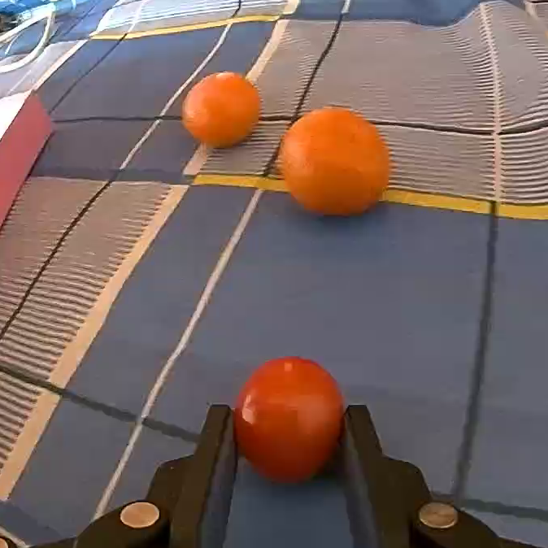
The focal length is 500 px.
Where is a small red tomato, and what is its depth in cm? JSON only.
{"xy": [290, 402], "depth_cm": 11.4}
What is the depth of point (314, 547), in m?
0.113
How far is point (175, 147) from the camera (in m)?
0.233
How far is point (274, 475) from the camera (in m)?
0.116
